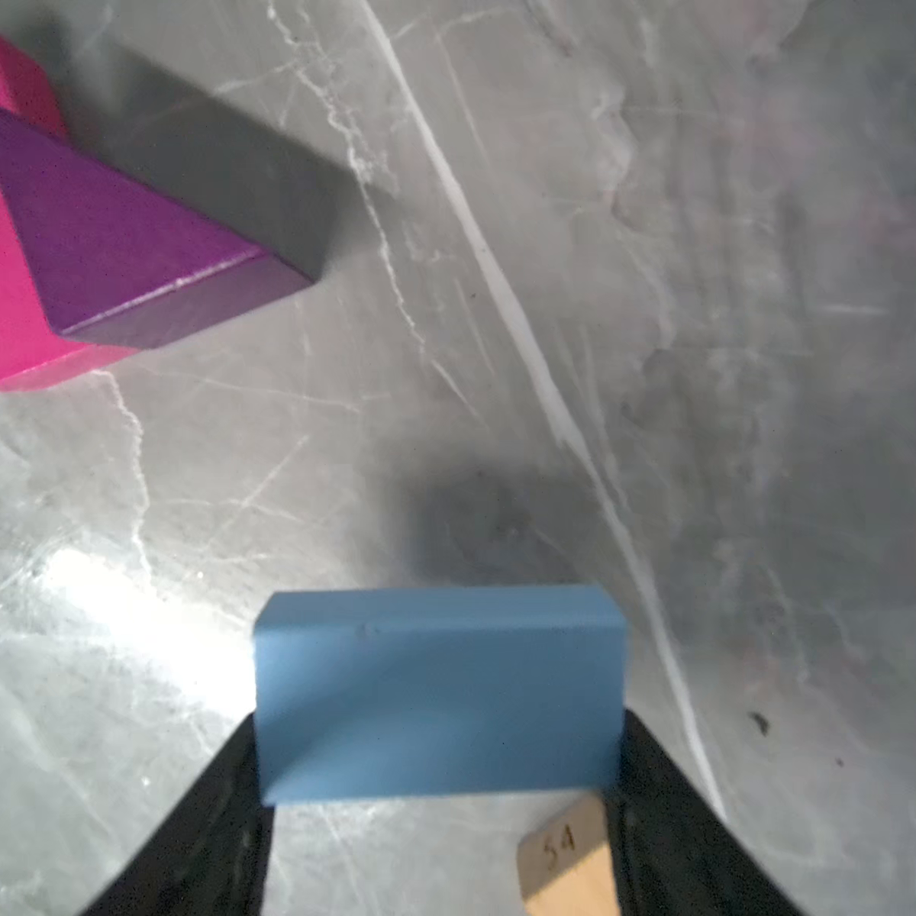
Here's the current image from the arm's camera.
Query: To be horizontally centred in the wrist-camera photo, does the purple triangle need to move right or left?
Result: Right.
Query: In this photo, with respect to the tan block near x=566, y=869, does the red block near x=17, y=351 appear left or right?
Result: Left.
Query: Please state how far the light blue block near x=424, y=691 has to travel left/right, up/down and forward/back, in directions relative to the camera, to get to the purple triangle near x=139, y=272.
Result: Left by 2.0 inches; up by 2.6 inches; forward by 0.5 inches.
Query: In the image, should the light blue block near x=424, y=691 move up or down to reach the tan block near x=566, y=869?
Result: Down.
Query: In the image, is the tan block near x=566, y=869 down or up with respect to the red block near x=17, y=351?
Result: Down.
